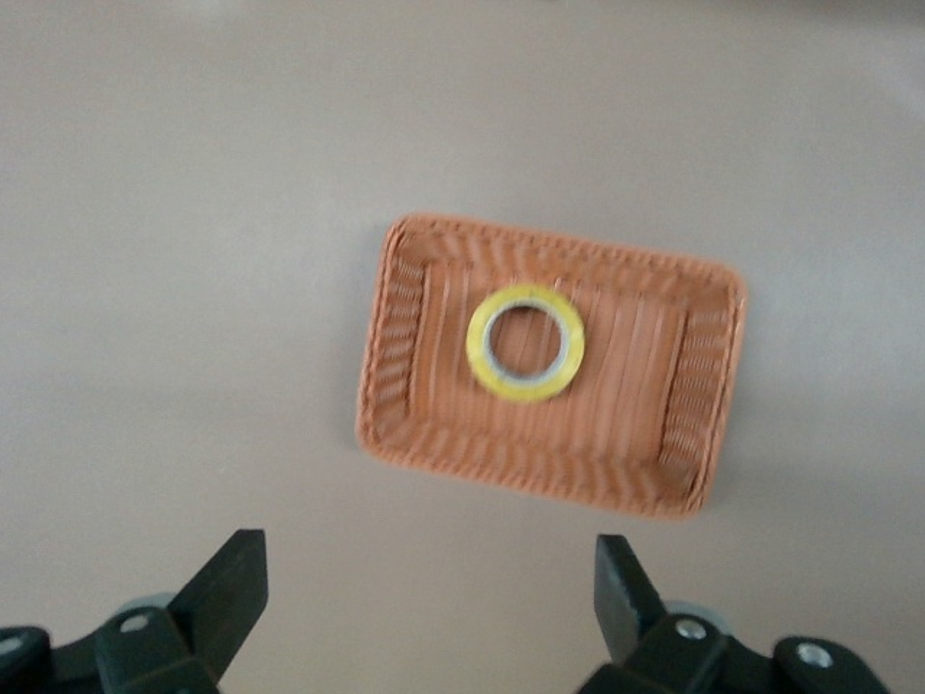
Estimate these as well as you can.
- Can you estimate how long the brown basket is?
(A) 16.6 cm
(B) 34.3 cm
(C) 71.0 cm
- (B) 34.3 cm
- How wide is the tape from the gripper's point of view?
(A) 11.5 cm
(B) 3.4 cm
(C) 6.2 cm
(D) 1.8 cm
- (A) 11.5 cm
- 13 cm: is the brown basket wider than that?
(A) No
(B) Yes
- (B) Yes
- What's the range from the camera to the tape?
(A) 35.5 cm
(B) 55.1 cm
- (B) 55.1 cm
